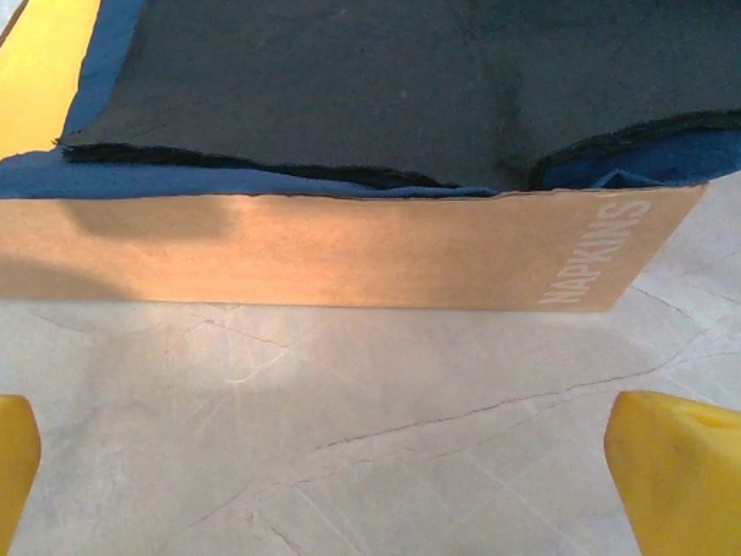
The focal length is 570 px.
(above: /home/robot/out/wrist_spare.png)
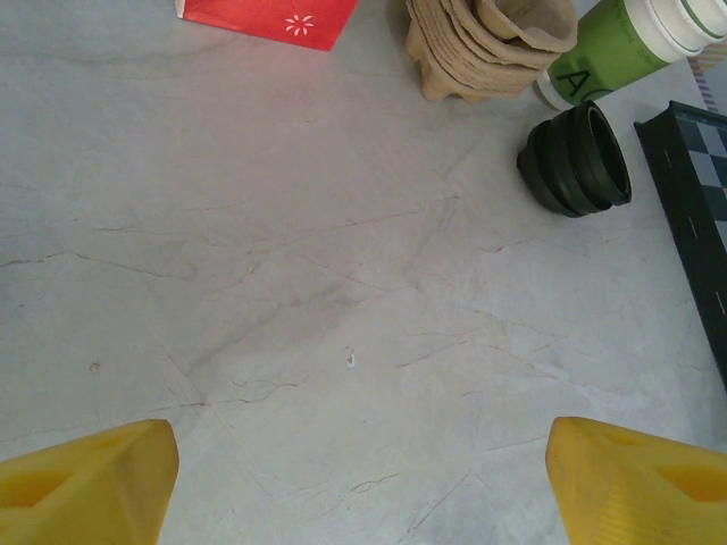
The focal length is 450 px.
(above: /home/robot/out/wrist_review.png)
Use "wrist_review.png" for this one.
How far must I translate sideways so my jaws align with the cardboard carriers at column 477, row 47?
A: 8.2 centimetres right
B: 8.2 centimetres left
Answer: A: 8.2 centimetres right
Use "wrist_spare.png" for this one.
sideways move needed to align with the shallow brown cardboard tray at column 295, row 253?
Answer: 0.6 centimetres left.
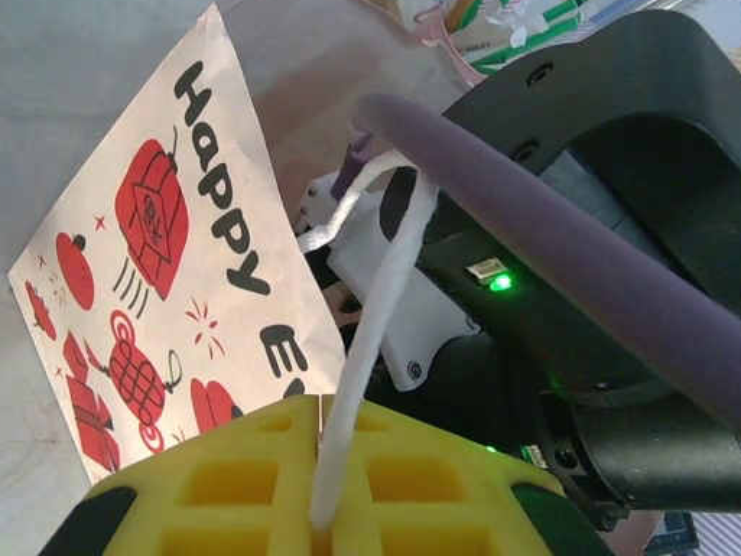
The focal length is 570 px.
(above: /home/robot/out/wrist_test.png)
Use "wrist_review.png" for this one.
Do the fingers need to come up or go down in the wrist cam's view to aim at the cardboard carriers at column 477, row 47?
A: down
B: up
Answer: B: up
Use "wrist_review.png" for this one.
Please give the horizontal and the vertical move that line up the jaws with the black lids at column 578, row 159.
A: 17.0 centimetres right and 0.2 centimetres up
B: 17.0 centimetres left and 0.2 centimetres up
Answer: A: 17.0 centimetres right and 0.2 centimetres up
